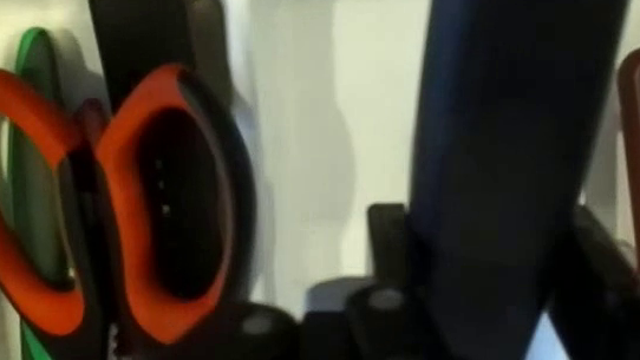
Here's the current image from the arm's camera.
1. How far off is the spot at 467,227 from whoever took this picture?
Approximately 146 millimeters
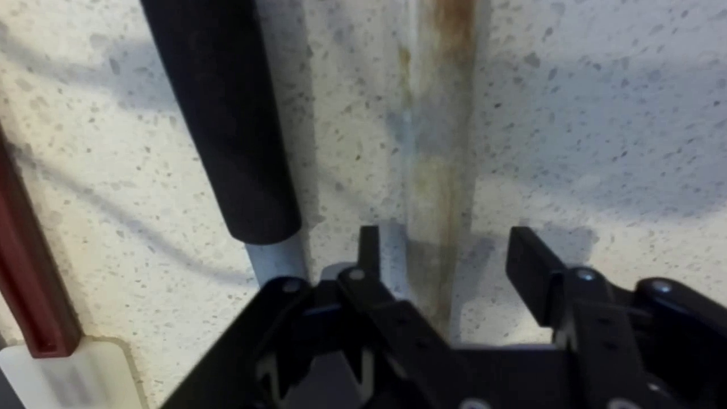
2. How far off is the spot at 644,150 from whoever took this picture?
Approximately 166 millimeters
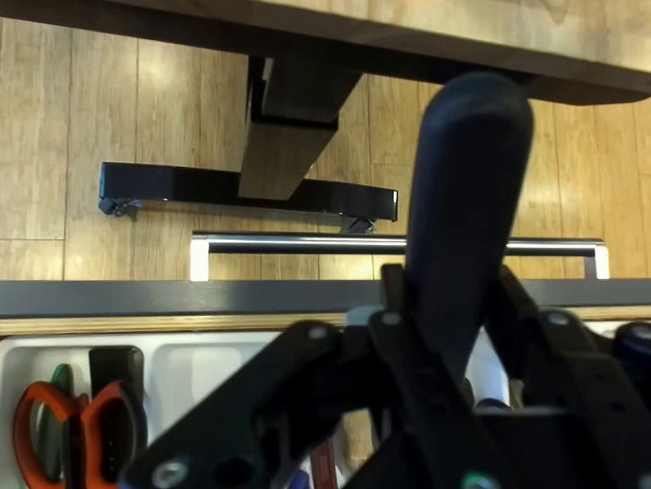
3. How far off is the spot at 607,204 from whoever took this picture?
Approximately 1380 millimeters
